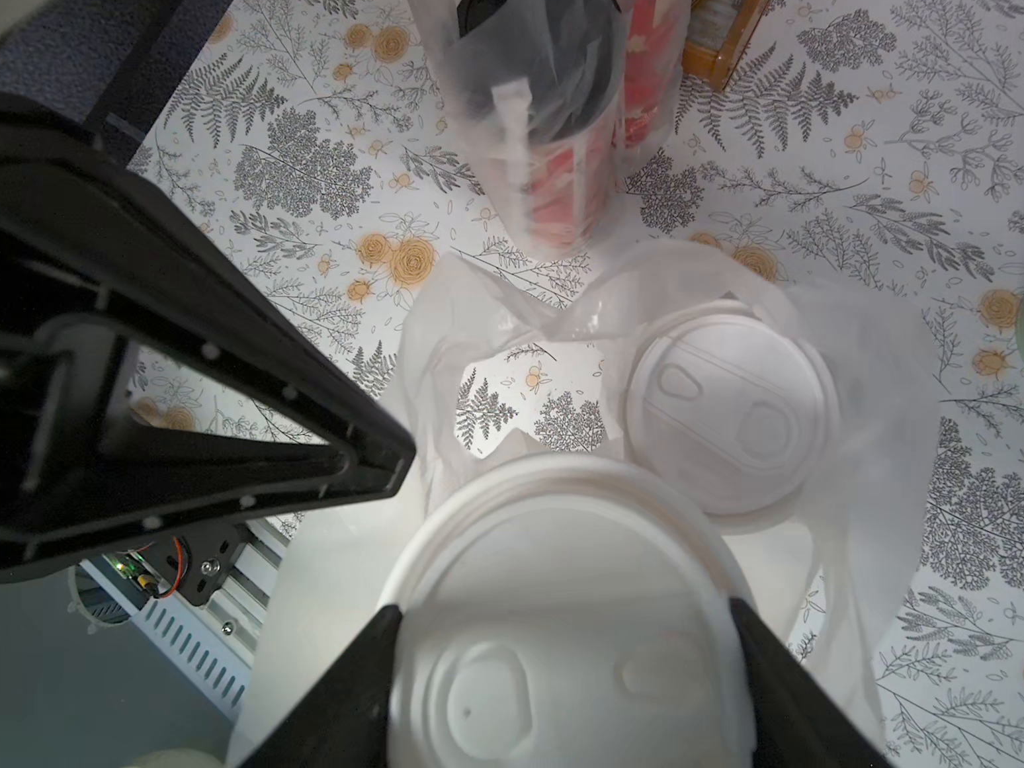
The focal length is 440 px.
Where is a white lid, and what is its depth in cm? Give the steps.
Location: (561, 584)
Edges: (403, 611), (729, 611)
Apparent span = 729 - 403 = 326 px
True span: about 6.6 cm
Distance = focal length * true span / apparent span = 440 * 6.6 / 326 = 8.9 cm
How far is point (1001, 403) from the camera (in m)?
0.32
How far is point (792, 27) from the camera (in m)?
0.38
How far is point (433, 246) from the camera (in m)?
0.41
